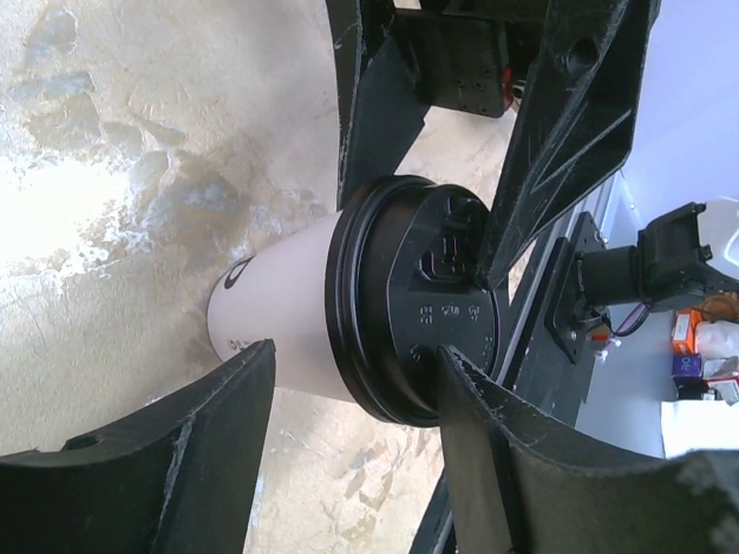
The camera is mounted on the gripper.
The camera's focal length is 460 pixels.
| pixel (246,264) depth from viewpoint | 0.207 m |
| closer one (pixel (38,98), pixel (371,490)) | Pixel (38,98) |
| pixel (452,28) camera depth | 0.178 m |
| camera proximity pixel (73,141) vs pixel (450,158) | Pixel (73,141) |
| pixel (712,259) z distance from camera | 0.395 m |
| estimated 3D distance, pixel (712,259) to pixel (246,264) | 0.403 m |
